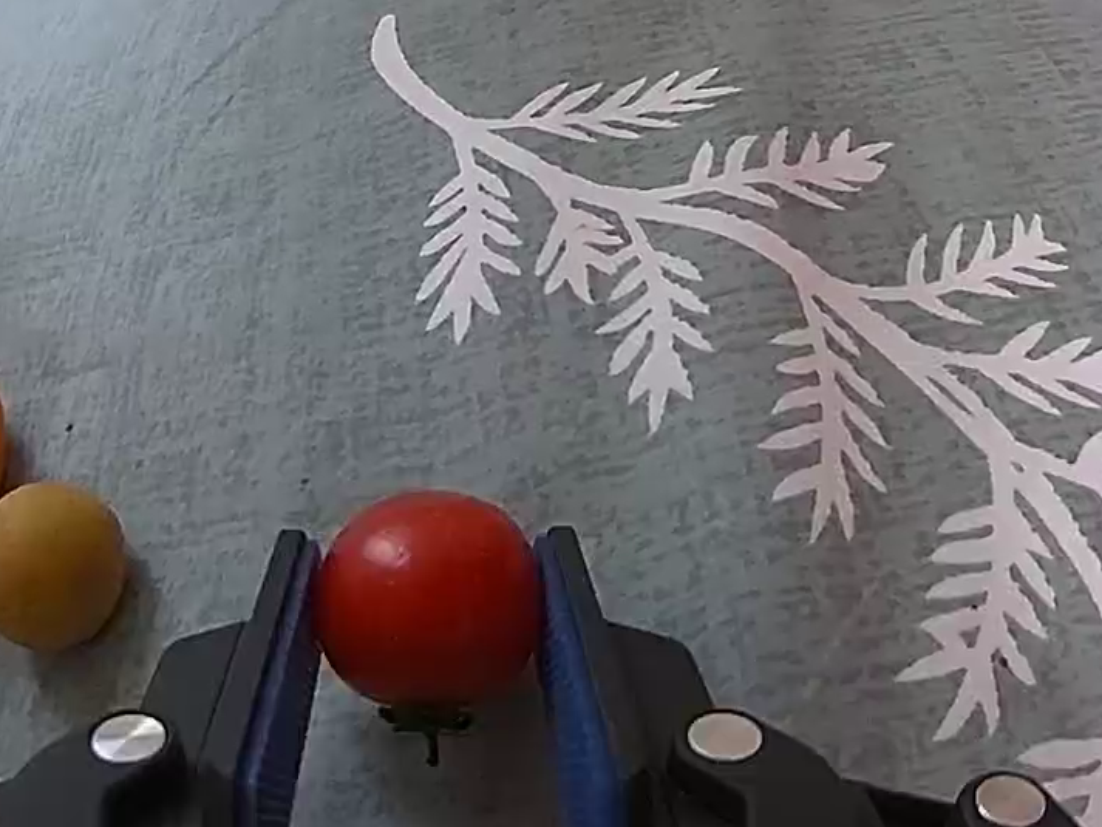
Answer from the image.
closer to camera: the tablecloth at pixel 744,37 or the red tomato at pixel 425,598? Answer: the red tomato
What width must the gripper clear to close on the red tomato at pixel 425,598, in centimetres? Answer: 2.8 centimetres
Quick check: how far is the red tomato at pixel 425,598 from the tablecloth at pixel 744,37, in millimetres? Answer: 156 millimetres
